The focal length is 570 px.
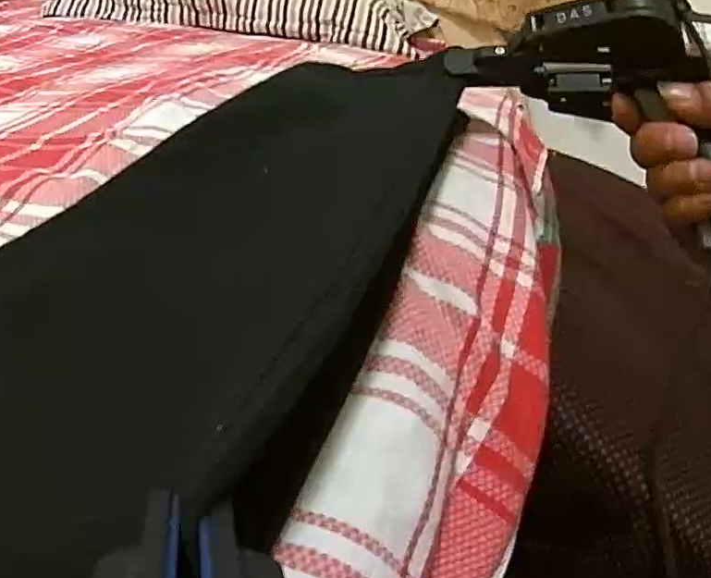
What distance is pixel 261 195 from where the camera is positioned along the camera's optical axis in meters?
0.222

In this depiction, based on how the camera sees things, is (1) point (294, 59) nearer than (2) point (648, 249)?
No

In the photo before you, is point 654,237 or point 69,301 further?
point 654,237

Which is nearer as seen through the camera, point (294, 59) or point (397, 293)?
point (397, 293)

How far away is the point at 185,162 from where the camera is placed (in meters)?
0.247

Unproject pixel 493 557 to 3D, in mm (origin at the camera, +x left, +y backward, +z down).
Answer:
(-51, -172, 86)

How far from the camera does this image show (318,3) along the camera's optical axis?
0.781m

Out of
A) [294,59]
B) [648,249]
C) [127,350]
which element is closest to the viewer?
[127,350]

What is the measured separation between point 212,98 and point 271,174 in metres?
0.175

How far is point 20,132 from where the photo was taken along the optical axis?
0.325m

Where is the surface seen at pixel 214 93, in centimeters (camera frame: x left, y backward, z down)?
(9.5, -39.1, -14.5)

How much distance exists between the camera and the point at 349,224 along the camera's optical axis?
0.688ft

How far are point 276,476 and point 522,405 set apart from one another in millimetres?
106

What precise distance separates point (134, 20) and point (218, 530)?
92.4cm

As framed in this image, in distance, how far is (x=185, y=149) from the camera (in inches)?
10.10

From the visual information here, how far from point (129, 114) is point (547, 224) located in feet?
0.940

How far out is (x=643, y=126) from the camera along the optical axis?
0.277m

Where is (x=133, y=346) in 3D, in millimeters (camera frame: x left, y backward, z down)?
(64, -154, 16)

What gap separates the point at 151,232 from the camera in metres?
0.203

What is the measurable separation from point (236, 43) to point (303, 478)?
642mm

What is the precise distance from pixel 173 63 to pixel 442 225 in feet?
1.327

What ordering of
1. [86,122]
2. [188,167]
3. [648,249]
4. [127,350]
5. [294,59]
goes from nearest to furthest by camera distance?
1. [127,350]
2. [188,167]
3. [86,122]
4. [648,249]
5. [294,59]

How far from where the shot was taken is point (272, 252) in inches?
7.56
